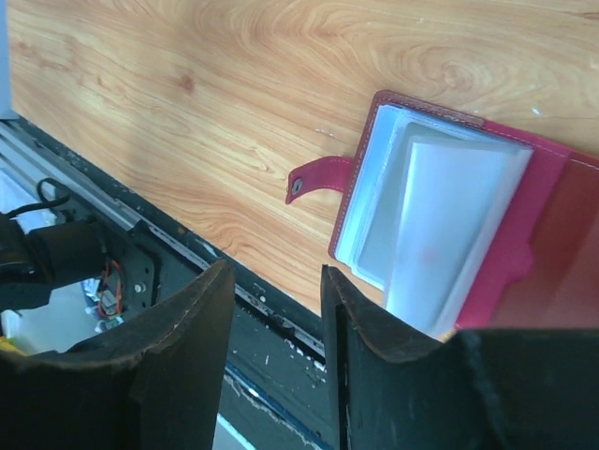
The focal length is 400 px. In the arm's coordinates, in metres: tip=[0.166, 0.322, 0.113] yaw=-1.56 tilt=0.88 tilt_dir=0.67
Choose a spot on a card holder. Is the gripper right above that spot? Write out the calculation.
Card holder: at (586, 266)
Going straight down, the gripper lands at: (381, 225)
Offset right in the picture ≈ 0.093 m
Offset up in the picture ≈ -0.004 m
Picture right, in the arm's axes = (cos(yaw), sin(yaw)) = (cos(-1.56), sin(-1.56)) = (0.011, -1.000)
Picture up, in the arm's axes = (-sin(yaw), cos(yaw)) = (1.000, 0.011)
Move = offset right × picture right + offset up × picture up = 0.093 × (0.011, -1.000) + (-0.004) × (1.000, 0.011) = (-0.003, -0.093) m
Target = tip + move = (0.166, 0.322) + (-0.003, -0.093) = (0.163, 0.229) m
Length of the move = √((-0.003)² + (-0.093)²) = 0.093 m
Lined up (within 0.02 m)? 0.093 ≥ 0.02, so no
